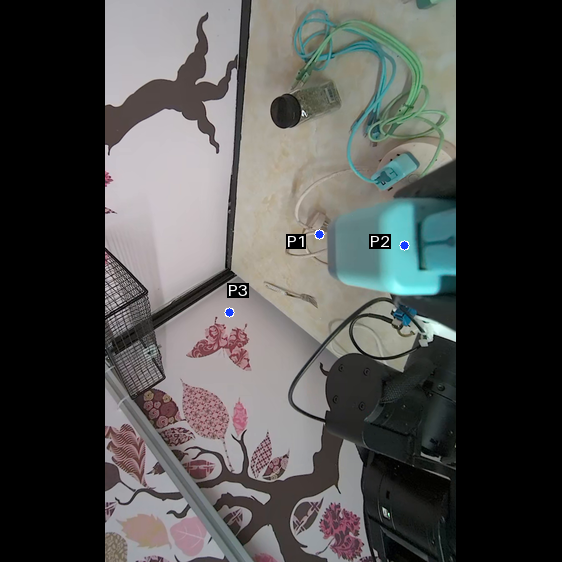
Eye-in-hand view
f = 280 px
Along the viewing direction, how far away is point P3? 36 inches.
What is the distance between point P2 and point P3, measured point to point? 35 inches.
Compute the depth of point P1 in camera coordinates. 24 inches.
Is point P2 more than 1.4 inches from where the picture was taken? Yes.
